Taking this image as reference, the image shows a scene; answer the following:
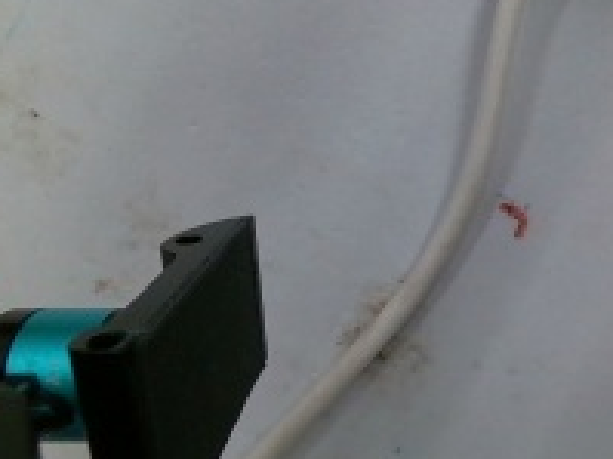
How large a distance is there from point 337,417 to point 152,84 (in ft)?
0.360

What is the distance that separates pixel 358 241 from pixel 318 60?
2.10 inches

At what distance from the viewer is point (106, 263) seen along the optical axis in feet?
0.680

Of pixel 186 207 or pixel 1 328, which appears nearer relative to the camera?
pixel 1 328

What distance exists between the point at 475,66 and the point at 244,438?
12.8 centimetres

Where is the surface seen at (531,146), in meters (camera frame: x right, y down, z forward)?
(0.065, -0.024, 0.187)

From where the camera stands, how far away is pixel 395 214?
193 millimetres

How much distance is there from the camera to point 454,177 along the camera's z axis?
0.190m

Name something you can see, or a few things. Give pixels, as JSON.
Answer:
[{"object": "white cord", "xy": [466, 204]}]

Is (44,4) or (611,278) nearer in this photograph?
(611,278)

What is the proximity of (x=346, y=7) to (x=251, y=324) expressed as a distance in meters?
0.115

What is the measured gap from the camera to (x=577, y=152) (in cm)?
18.5

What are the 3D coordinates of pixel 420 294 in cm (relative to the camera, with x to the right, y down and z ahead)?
(3.3, 1.8, 18.9)

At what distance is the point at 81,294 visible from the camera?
208mm

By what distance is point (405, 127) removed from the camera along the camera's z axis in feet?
0.632

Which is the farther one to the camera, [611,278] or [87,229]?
[87,229]

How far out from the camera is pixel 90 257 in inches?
8.18

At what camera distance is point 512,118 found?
0.188 m
